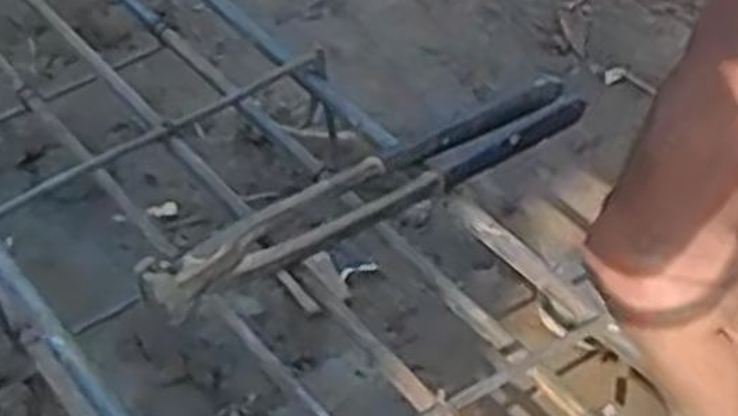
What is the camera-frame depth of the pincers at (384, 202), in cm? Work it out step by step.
Edges: (152, 303), (581, 97)
True span across the line of sight ~ 20.9 cm
Span in the image = sqrt((581 - 152)**2 + (303 - 97)**2) = 476 px
Focal length ~ 1090 px
Distance = focal length * true span / span in the image = 1090 * 20.9 / 476 = 47.9 cm
